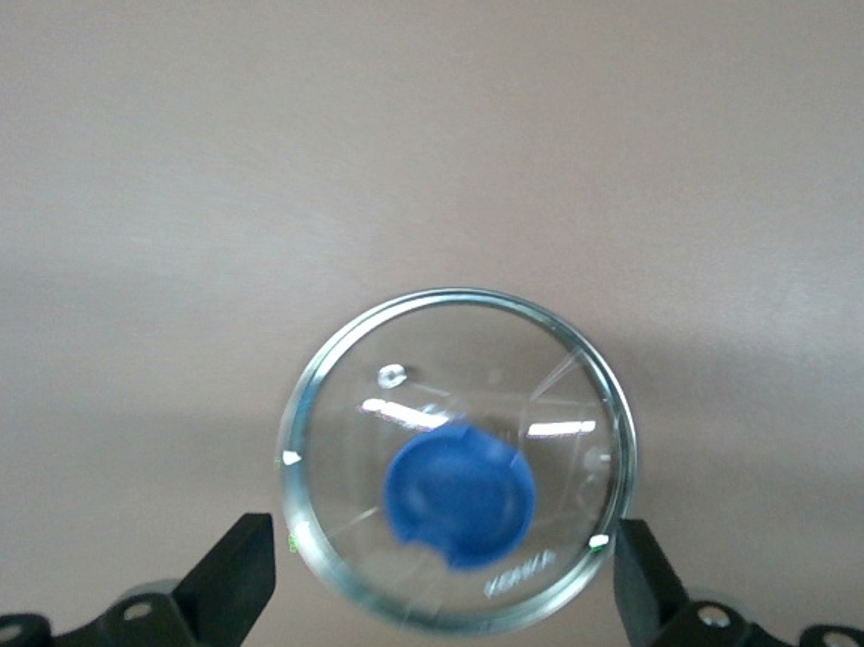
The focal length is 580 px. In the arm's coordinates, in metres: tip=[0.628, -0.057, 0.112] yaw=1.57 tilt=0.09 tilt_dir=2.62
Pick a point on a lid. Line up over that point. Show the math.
Lid: pixel (458, 438)
Going straight down, the gripper lands at: (447, 498)
Error right in the picture ≈ 0.004 m
Error up in the picture ≈ 0.022 m
Picture right, in the arm's axes = (cos(yaw), sin(yaw)) = (cos(1.57), sin(1.57)) = (0.001, 1.000)
Picture up, in the arm's axes = (-sin(yaw), cos(yaw)) = (-1.000, 0.001)
Move = error right × picture right + error up × picture up = 0.004 × (0.001, 1.000) + 0.022 × (-1.000, 0.001) = (-0.022, 0.004) m
New position = tip + move = (0.628, -0.057) + (-0.022, 0.004) = (0.606, -0.053) m
Distance to move = √((-0.022)² + 0.004²) = 0.022 m
Already lined up (within 0.02 m)? 0.022 ≥ 0.02, so no
